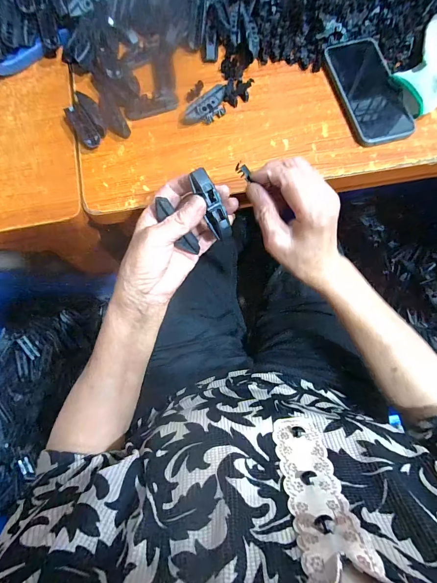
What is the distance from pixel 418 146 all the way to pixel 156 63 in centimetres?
38.5

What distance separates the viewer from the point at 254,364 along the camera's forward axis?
43.9 centimetres

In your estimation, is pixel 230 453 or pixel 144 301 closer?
pixel 230 453

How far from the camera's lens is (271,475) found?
0.720 feet

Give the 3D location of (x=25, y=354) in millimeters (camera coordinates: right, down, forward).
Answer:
(-466, 152, 731)

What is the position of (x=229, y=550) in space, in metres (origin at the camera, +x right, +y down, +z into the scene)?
(0.006, 0.144, 0.168)

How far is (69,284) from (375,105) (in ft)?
2.43

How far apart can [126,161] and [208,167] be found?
0.361 ft

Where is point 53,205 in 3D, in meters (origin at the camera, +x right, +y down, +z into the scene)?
(-0.212, -0.111, 0.388)

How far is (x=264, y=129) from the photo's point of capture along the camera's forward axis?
16.36 inches

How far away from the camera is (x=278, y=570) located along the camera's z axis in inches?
6.39

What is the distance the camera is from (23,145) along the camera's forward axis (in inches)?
16.39

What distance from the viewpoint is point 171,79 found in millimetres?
427

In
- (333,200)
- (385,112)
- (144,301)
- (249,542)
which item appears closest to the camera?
(249,542)

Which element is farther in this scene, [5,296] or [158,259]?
[5,296]

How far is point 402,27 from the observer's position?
44.9cm

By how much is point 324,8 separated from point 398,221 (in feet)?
1.72

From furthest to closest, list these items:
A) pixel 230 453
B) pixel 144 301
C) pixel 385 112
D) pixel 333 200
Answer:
pixel 385 112
pixel 144 301
pixel 333 200
pixel 230 453

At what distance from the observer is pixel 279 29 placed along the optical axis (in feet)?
1.46

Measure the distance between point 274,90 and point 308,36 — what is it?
0.10m

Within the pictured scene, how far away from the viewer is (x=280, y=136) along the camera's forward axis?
0.41m

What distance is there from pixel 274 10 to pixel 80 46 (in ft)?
0.94

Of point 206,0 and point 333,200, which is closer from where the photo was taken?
point 333,200
